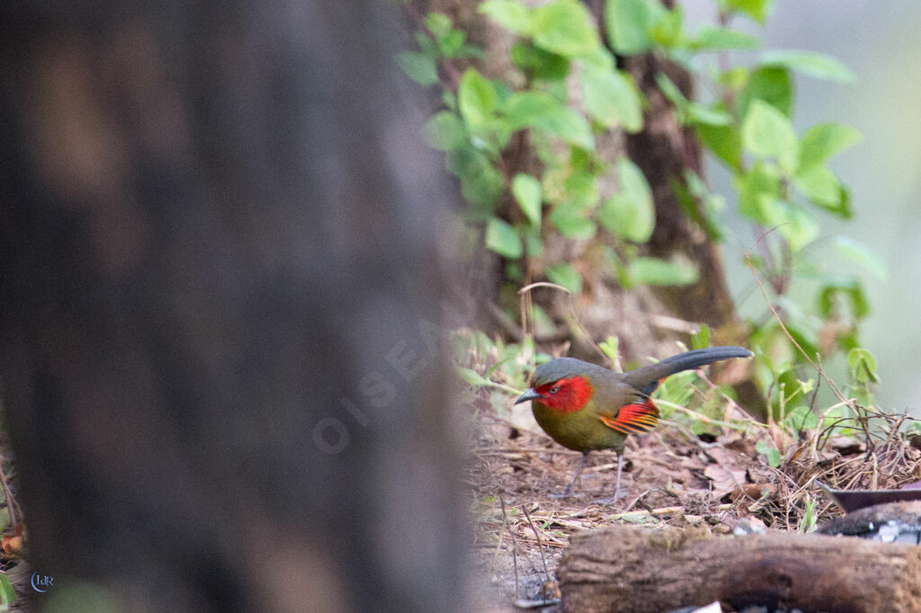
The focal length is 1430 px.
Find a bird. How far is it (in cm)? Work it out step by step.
Pixel: (605, 400)
Opposite edges: (537, 422), (751, 352)
Size in the image = sqrt((751 - 537)**2 + (422 - 352)**2) = 225 px
True size ~ 18.9 cm
Distance from the camera = focal length * true size / size in the image = 1430 * 18.9 / 225 = 120.1 cm
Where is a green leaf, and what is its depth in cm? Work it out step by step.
Pixel: (809, 65)
Opposite edges: (762, 53), (853, 74)
Size in the image = sqrt((853 - 762)**2 + (74 - 53)**2) = 93 px
True size ~ 11.2 cm
Distance from the camera = focal length * true size / size in the image = 1430 * 11.2 / 93 = 172.2 cm
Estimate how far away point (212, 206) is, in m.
0.645
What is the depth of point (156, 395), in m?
0.644
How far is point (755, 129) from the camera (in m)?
1.639
